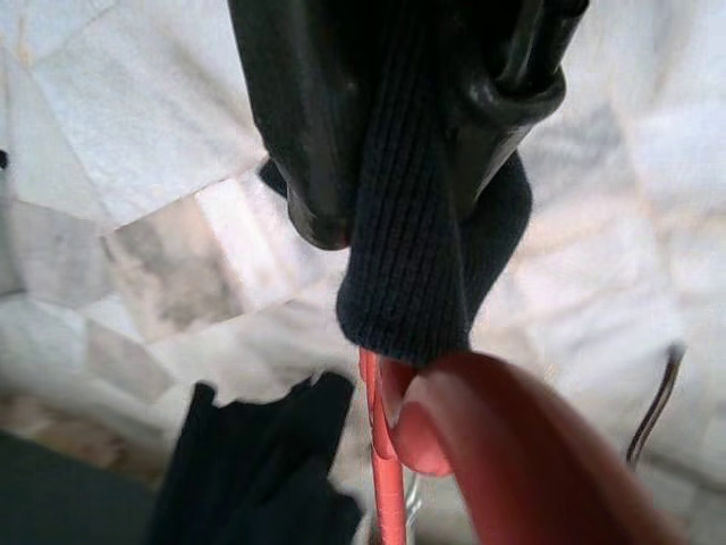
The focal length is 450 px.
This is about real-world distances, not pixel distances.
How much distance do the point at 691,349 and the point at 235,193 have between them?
37.76 inches

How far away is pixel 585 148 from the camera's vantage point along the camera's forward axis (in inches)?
27.97

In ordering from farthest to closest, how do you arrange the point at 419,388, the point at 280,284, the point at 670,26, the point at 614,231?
1. the point at 280,284
2. the point at 614,231
3. the point at 670,26
4. the point at 419,388

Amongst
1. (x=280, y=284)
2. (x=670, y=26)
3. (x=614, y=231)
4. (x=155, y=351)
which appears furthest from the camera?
(x=155, y=351)

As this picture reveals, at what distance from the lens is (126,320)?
1.174 meters

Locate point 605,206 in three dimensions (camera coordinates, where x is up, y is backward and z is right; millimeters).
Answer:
(128, -762, 410)

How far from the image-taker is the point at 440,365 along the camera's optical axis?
0.204 ft

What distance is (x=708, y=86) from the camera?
0.635 metres

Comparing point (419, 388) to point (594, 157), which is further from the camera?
point (594, 157)

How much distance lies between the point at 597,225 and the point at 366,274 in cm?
83.3

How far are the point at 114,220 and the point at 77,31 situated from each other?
1.205ft

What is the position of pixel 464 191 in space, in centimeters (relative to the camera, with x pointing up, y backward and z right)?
(1.3, -6.7, 1.5)

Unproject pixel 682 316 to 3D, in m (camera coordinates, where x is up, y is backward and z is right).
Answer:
(-0.066, -0.866, 0.615)

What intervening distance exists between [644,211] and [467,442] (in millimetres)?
855

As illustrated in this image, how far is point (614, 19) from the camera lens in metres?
0.606

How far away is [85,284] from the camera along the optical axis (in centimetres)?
111.8

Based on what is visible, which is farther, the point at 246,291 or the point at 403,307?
the point at 246,291

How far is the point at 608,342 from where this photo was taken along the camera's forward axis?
932 mm

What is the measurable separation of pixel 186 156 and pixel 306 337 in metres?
0.481

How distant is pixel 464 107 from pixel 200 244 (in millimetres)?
983

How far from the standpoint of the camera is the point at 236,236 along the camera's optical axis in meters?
0.938

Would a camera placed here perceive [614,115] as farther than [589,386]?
No

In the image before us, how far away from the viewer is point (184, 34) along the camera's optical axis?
28.47 inches
